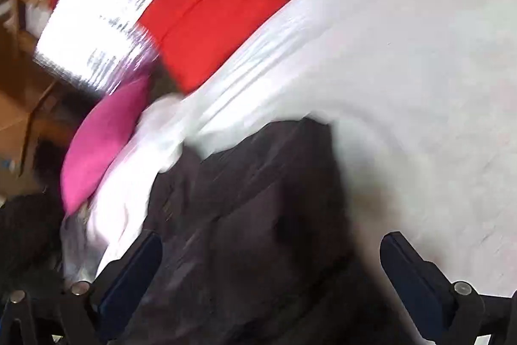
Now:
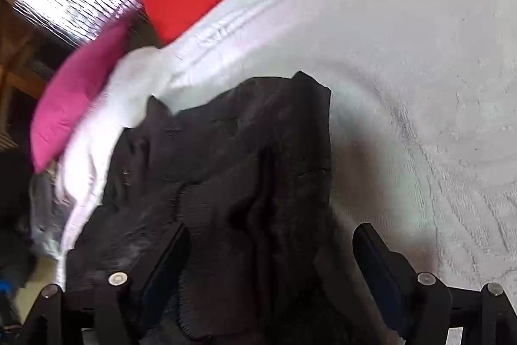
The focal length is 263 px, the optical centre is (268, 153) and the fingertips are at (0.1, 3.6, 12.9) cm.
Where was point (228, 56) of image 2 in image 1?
[249, 104]
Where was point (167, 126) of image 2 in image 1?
[202, 167]
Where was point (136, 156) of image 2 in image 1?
[175, 193]
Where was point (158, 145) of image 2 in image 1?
[195, 183]
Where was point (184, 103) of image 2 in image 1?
[214, 146]
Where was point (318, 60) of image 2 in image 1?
[327, 103]
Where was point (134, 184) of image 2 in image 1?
[175, 217]
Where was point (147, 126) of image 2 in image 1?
[183, 168]
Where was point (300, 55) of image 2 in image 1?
[311, 99]
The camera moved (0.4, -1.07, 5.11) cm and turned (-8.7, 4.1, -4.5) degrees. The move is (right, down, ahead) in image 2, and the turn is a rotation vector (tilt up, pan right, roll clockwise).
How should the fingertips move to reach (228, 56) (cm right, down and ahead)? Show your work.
Match in image 1: (249, 104)
Lens distortion: small
Without the rotation = (249, 104) rotated by (8.7, -4.1, 4.5) degrees = (234, 58)
Shift in x = 234 - 228 = 6 px, too small to triangulate
Depth ≈ 30.5 cm
Right of the camera ≈ -4.9 cm
Down from the camera ≈ -11.9 cm
From the fingertips = (right, down, depth) - fingertips = (-4.9, -11.9, 30.5) - (0.1, 3.6, 12.9) = (-5.0, -15.5, 17.6) cm
Is that point where the fingertips would close? no
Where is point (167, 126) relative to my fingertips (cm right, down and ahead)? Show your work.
Match in image 1: (202, 167)
Lens distortion: too large to triangulate
Depth ≈ 28.9 cm
Right of the camera ≈ -11.8 cm
Down from the camera ≈ -3.1 cm
From the fingertips = (right, down, depth) - fingertips = (-11.8, -3.1, 28.9) - (0.1, 3.6, 12.9) = (-11.9, -6.7, 16.0) cm
Is that point where the fingertips would close? no
